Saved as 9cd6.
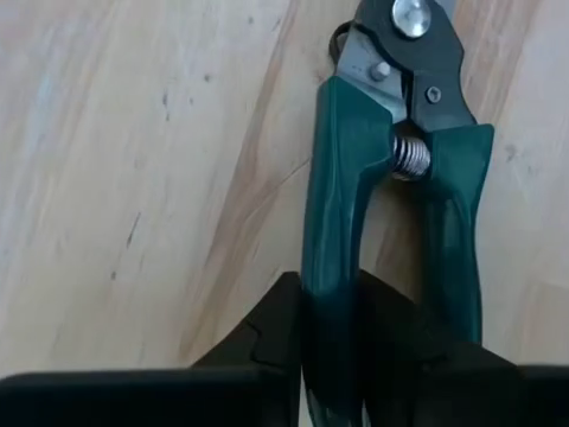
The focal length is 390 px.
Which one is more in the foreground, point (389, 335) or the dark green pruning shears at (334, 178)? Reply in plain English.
The nearer to the camera, of point (389, 335) and the dark green pruning shears at (334, 178), is point (389, 335).
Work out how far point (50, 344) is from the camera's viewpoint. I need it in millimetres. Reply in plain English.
The depth of point (50, 344) is 101 millimetres.
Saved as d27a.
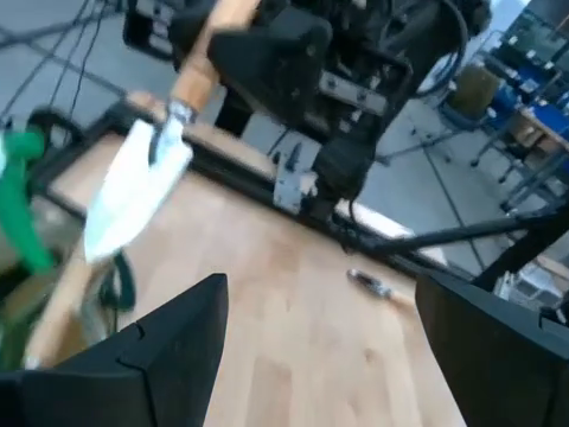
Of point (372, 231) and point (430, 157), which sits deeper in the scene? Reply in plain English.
Ranking point (372, 231) and point (430, 157) by depth, the farther comes out as point (430, 157).
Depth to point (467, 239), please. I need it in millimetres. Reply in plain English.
The estimated depth of point (467, 239) from the camera is 661 millimetres.
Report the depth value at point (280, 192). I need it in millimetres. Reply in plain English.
In camera coordinates, point (280, 192) has a depth of 668 millimetres.
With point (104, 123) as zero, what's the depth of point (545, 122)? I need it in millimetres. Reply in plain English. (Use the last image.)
Subtracting the depth of point (104, 123) from that of point (545, 122) gives 3983 millimetres.
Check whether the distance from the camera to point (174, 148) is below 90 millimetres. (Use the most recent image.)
No.
